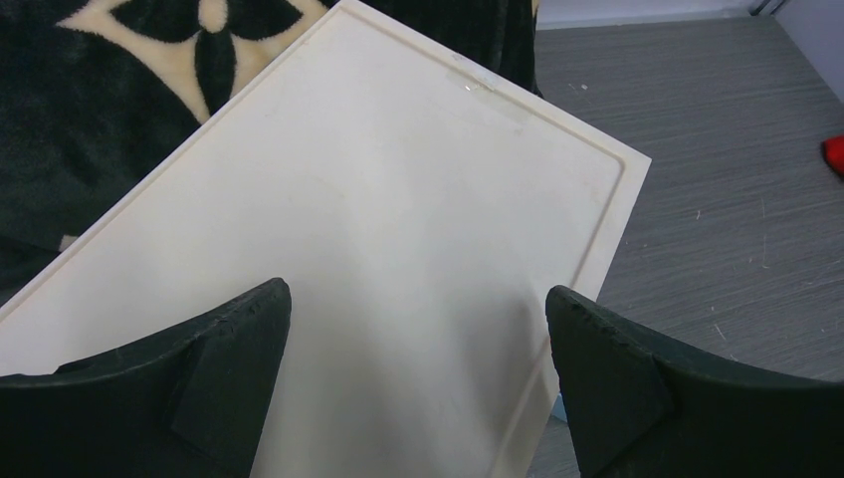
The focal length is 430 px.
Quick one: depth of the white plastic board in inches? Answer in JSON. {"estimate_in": 6.7}
